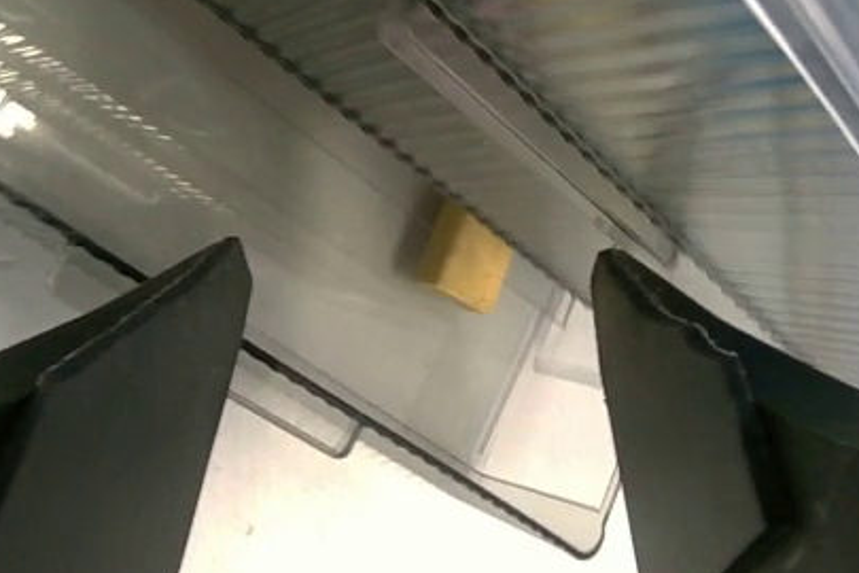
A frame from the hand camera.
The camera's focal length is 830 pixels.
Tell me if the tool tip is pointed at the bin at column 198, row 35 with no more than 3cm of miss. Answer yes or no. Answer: No
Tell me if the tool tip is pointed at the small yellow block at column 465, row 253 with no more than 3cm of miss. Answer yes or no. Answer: No
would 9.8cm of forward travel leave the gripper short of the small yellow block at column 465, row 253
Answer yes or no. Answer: No
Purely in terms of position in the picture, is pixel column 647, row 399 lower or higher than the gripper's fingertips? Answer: In the picture, pixel column 647, row 399 appears lower than the gripper's fingertips.
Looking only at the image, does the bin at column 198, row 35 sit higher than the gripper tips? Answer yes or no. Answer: Yes.
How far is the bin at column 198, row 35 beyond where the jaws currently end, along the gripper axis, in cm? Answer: Close to 7.0cm.
